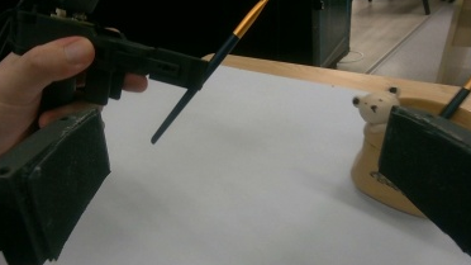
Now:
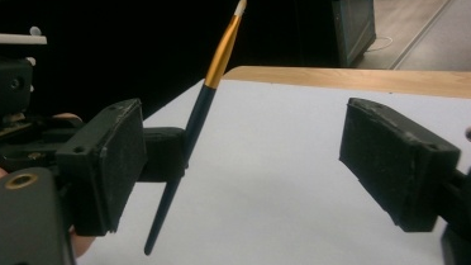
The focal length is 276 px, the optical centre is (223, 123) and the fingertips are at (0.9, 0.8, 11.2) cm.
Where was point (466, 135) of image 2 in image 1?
[352, 101]
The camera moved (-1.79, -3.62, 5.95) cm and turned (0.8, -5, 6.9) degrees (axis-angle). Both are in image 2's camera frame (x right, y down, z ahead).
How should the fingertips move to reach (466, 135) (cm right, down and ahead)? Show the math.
Same point in image 1: (352, 101)
Lens distortion: small
With the camera's turn undone = (352, 101) rotated by (-0.8, 5, -6.9) degrees = (379, 86)
Shift in x = 379 - 466 = -87 px
Pixels from centre = 379 - 223 = 156 px
Depth = (focal length * move right - pixels from centre * move ahead) / shift = (276 * (-1.79) - 156 * 5.95) / (-87) = (-494.04 - 928.2) / (-87) = -1422.24 / (-87) = 16.3 cm
Right of the camera: about 14.6 cm
Down from the camera: about 0.7 cm
From the fingertips = (right, down, depth) - fingertips = (14.6, 0.7, 16.3) - (0.9, 0.8, 11.2) = (13.7, -0.1, 5.1) cm
Between the fingers? no
